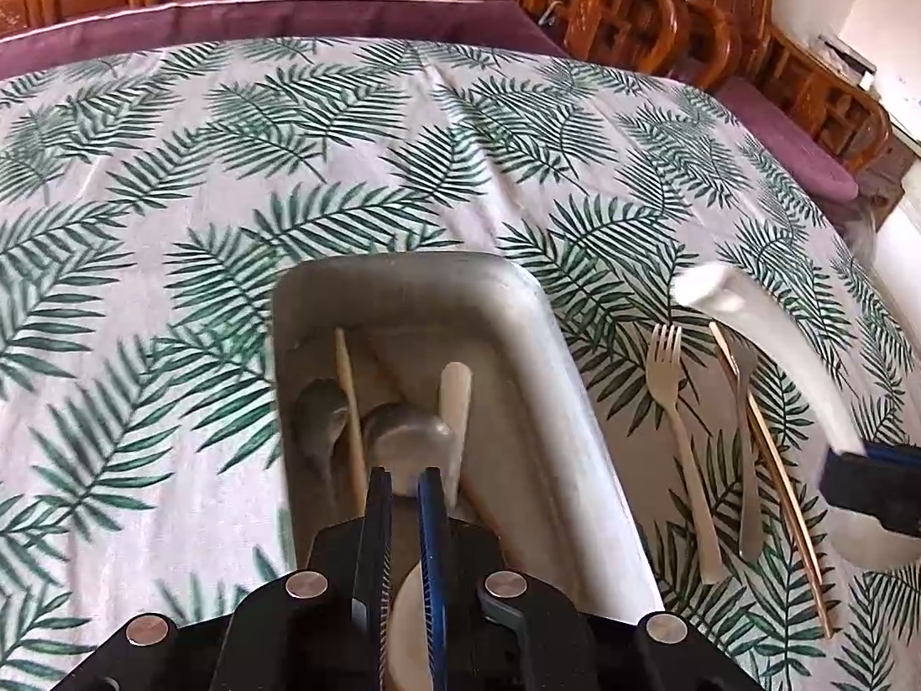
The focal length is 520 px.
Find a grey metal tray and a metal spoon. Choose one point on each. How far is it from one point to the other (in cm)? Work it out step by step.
Grey metal tray: pixel (539, 472), depth ≈ 23.4 cm
Metal spoon: pixel (404, 437), depth ≈ 23.2 cm
Offset in the image plane ≈ 6.6 cm
Depth offset = 23.4 − 23.2 = 0.2 cm
Straight-line distance = √(offset in the image plane² + depth offset²) = √(6.6² + 0.2²) = 6.6 cm
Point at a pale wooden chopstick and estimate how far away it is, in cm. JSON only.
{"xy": [791, 505], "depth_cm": 23.9}
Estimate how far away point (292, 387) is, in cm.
23.3
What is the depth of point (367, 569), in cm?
8.6
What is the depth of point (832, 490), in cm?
11.2
